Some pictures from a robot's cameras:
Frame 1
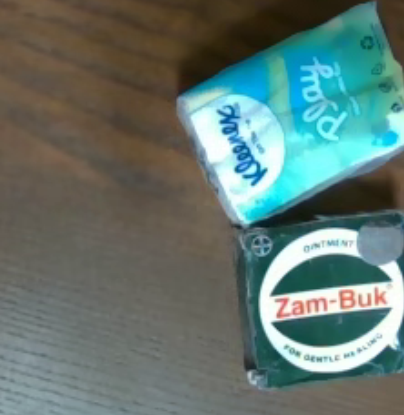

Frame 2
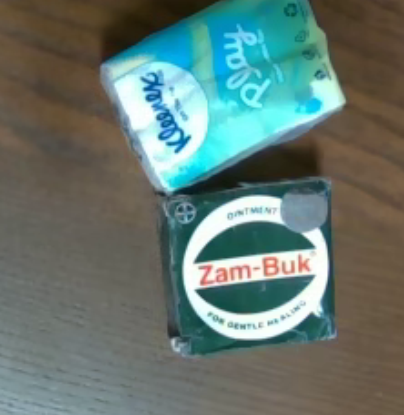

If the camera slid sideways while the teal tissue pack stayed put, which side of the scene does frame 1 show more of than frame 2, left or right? Left
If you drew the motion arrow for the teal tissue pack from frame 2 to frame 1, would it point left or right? Right
